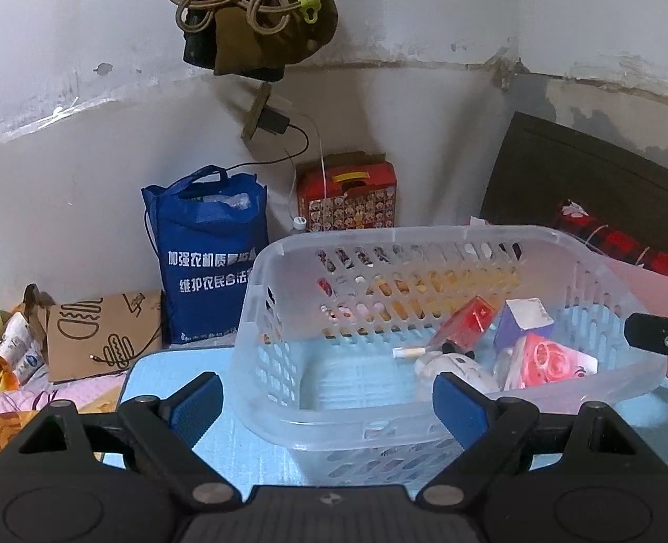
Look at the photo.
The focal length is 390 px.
Which of the point at x=256, y=70 and the point at x=525, y=35 is at the greater distance from the camera?
Answer:
The point at x=525, y=35, I'd say.
How far is the point at x=383, y=157 to the point at x=568, y=251?
Answer:
roughly 30.3 inches
Depth-wise, the point at x=291, y=412 or the point at x=446, y=190: which comes first?
Answer:
The point at x=291, y=412 is closest.
What is the depth value of the point at x=238, y=181?
Answer:
Close to 32.3 inches.
Can you tell how far the point at x=383, y=157 is from the camera?
Answer:
Maybe 39.7 inches.
Distance of the point at x=568, y=251 from the lens?
Answer:
It's 11.7 inches away.
